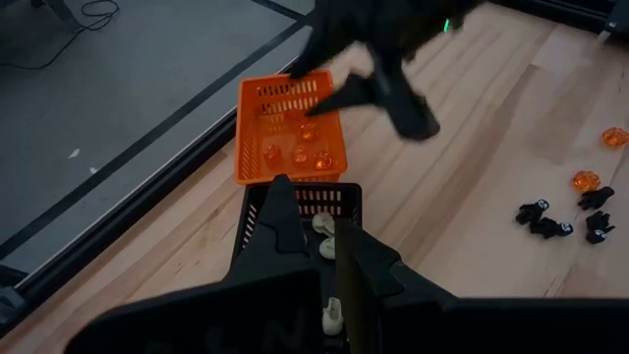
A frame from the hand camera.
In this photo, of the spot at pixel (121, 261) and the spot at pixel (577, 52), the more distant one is the spot at pixel (577, 52).
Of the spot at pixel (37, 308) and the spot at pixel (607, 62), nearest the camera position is the spot at pixel (37, 308).
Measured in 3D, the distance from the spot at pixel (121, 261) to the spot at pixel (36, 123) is 194.1 cm.
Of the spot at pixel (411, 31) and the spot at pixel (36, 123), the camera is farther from the spot at pixel (36, 123).
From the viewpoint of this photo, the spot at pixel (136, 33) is 210.3 cm away.
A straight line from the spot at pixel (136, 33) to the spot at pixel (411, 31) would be 242.9 cm long.
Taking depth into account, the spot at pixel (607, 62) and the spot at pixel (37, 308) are 76.5 cm apart.
